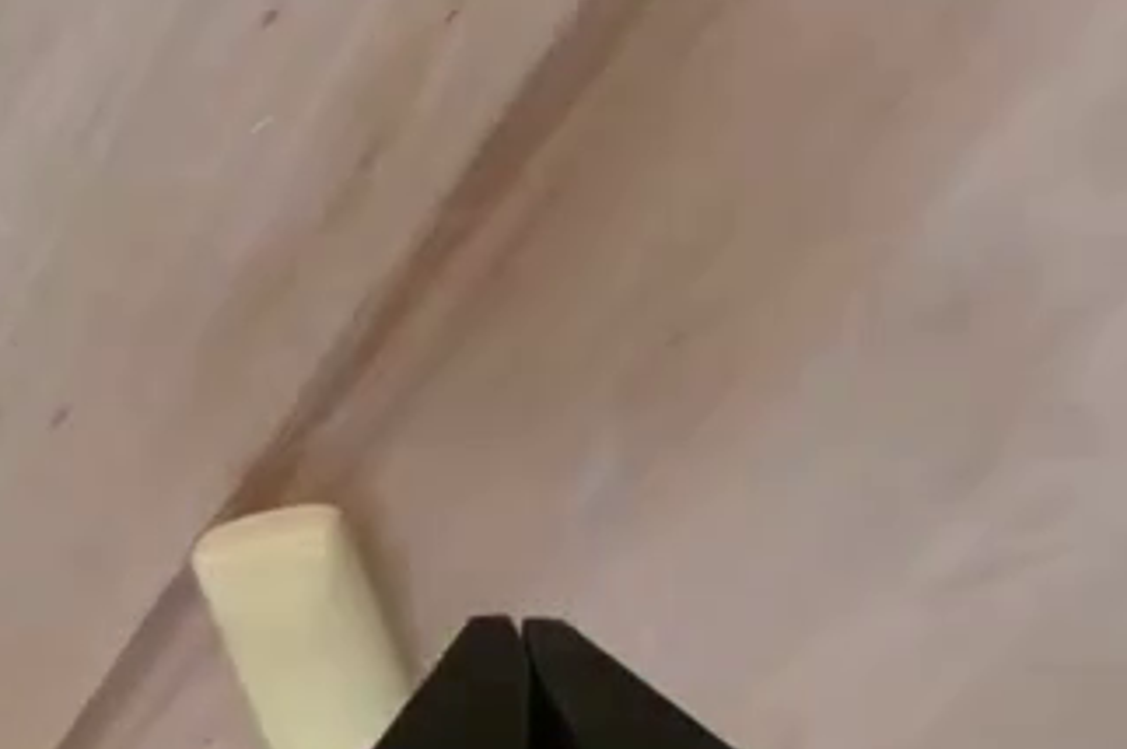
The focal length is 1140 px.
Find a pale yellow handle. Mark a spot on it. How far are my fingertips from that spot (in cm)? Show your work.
Where the fingertips would meet: pixel (523, 680), depth ≈ 11.0 cm
Pale yellow handle: pixel (281, 575), depth ≈ 13.7 cm
Ahead = object depth - fingertip depth = 13.7 - 11.0 = 2.7 cm
Right of the fingertips ≈ -2.7 cm
Down from the fingertips ≈ -0.8 cm
Straight-line distance = √(ahead² + right² + down²) = √(2.7² + (-2.7)² + (-0.8)²) = 3.9 cm
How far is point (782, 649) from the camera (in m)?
0.148
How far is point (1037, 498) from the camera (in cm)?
14.0
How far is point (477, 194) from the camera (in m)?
0.131
